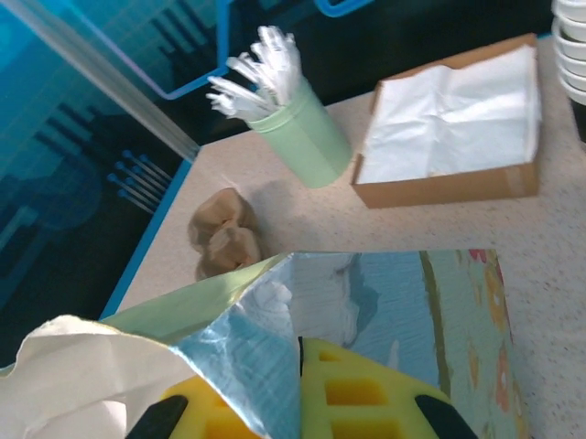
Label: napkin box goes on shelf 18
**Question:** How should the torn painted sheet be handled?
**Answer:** Gently, to avoid tearing it more

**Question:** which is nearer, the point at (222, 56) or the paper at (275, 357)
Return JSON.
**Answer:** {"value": "paper at (275, 357)"}

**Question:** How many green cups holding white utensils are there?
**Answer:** Just one

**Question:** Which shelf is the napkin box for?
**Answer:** Shelf 18

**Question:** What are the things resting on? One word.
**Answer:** Countertop

